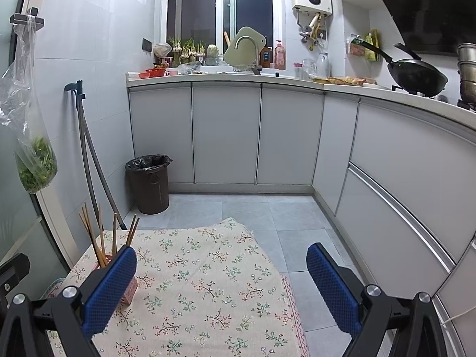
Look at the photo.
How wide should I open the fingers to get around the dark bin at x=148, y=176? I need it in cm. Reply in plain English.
The true width of the dark bin at x=148, y=176 is 22.3 cm.
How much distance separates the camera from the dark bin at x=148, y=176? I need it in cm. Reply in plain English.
Measured from the camera, the dark bin at x=148, y=176 is 109.7 cm away.
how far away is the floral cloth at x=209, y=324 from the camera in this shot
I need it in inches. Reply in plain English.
From the viewpoint of this photo, the floral cloth at x=209, y=324 is 15.2 in away.
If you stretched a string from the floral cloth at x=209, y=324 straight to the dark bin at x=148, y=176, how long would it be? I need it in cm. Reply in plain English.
Between the floral cloth at x=209, y=324 and the dark bin at x=148, y=176, the distance is 87.7 cm.
